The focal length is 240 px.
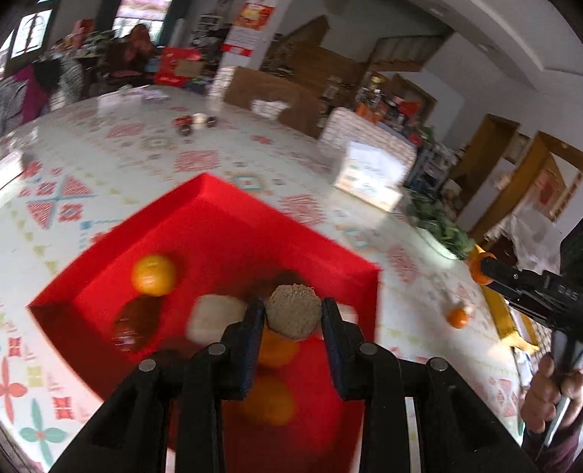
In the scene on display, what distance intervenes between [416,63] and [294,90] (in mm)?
4341

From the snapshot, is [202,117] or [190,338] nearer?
[190,338]

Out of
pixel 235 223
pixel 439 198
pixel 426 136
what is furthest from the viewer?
pixel 439 198

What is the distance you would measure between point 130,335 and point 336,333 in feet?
0.398

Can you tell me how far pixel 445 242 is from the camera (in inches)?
17.37

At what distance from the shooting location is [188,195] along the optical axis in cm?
24.2

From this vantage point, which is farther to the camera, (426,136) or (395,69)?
(395,69)

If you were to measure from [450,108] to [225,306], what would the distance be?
5.205 meters

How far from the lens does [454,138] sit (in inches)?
132.26

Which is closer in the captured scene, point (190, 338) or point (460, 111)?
point (190, 338)

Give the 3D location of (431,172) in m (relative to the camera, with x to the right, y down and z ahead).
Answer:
(2.378, -1.097, 3.376)

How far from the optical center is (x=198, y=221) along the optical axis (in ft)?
0.778

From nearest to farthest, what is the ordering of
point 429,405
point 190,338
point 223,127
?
point 429,405, point 190,338, point 223,127

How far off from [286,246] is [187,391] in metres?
0.213

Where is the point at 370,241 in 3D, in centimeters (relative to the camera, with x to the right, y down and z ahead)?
(12.4, 0.7, 35.4)

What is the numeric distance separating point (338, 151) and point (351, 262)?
519 mm

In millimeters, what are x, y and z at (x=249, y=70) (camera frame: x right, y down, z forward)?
(-168, -670, 761)

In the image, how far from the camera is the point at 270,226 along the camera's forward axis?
260 mm

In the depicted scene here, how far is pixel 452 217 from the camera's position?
2.796 m

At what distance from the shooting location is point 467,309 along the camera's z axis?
283mm

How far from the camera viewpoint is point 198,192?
0.848ft

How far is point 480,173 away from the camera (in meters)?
2.496

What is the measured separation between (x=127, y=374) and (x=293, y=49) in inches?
172.11
